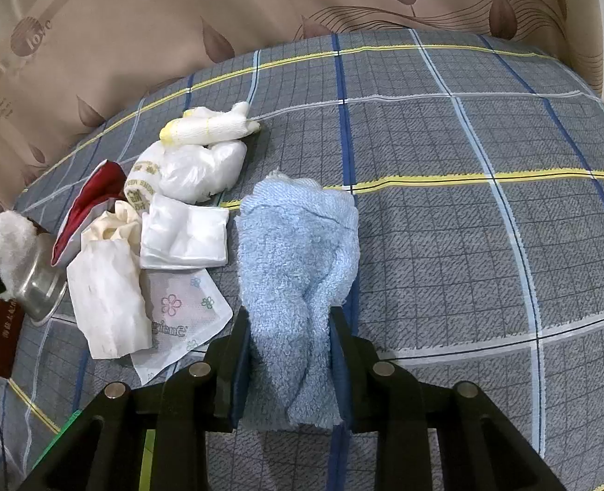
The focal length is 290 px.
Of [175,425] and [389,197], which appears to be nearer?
[175,425]

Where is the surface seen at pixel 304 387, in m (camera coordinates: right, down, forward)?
(0.001, 0.054, 0.099)

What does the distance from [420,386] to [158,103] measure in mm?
455

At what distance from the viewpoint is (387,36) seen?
28.2 cm

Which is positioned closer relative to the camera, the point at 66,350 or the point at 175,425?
the point at 175,425

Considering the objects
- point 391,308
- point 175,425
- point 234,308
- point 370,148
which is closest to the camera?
point 175,425

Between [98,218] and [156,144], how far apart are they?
0.081 m

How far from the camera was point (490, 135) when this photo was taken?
180 millimetres

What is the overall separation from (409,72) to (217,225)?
247mm

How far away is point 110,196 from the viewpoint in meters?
0.201

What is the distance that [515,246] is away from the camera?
136 millimetres

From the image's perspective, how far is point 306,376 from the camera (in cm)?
10.1

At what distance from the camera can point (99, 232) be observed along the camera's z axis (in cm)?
16.1

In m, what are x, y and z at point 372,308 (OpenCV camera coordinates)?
(0.037, 0.033, 0.145)

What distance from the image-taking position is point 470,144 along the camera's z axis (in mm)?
181

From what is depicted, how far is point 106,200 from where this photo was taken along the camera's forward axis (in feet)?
0.634

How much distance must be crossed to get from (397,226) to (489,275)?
0.063 m

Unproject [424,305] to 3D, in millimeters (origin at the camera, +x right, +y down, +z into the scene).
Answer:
(64, 31, 138)

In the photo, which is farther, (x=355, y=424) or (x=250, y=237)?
(x=250, y=237)

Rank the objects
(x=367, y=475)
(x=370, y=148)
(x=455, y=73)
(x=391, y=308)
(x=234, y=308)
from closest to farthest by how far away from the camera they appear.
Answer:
1. (x=367, y=475)
2. (x=391, y=308)
3. (x=234, y=308)
4. (x=370, y=148)
5. (x=455, y=73)

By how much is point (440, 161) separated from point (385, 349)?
0.441 feet

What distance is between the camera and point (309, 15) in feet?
0.940

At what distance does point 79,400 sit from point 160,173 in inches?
7.89
